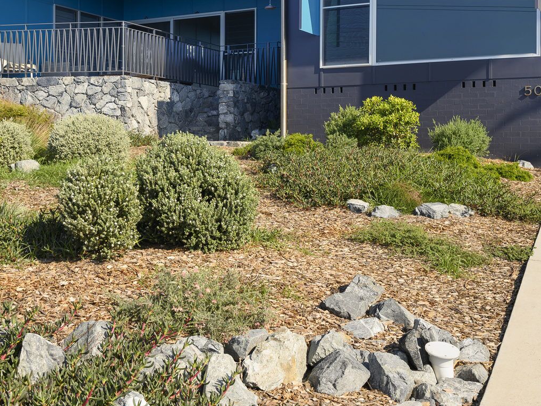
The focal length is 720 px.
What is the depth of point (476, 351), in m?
3.947
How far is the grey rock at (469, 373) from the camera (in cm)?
369.5
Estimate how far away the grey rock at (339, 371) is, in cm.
357.4
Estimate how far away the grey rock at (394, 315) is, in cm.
441.4
